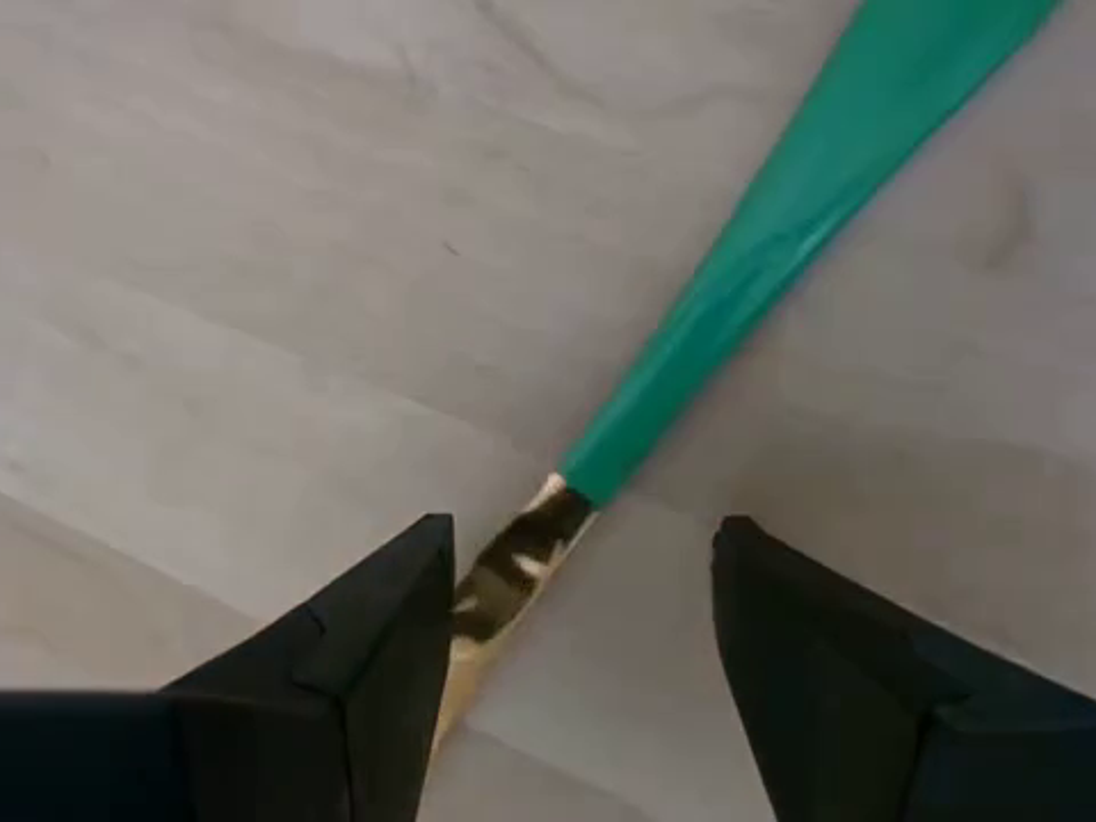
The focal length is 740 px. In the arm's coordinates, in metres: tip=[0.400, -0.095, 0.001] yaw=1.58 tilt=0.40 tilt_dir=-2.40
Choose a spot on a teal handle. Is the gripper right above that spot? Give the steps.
Teal handle: at (919, 49)
Going straight down, the gripper lands at: (597, 527)
Gap right in the image ≈ 0.045 m
Gap up in the image ≈ 0.071 m
Image right, in the arm's axes = (cos(yaw), sin(yaw)) = (cos(1.58), sin(1.58)) = (-0.009, 1.000)
Image up, in the arm's axes = (-sin(yaw), cos(yaw)) = (-1.000, -0.009)
Move = gap right * image right + gap up * image up = 0.045 * (-0.009, 1.000) + 0.071 * (-1.000, -0.009) = (-0.071, 0.044) m
New position = tip + move = (0.400, -0.095) + (-0.071, 0.044) = (0.329, -0.051) m
Distance to move = sqrt((-0.071)^2 + 0.044^2) = 0.084 m
Lined up (within 0.02 m)? 0.084 >= 0.02, so no
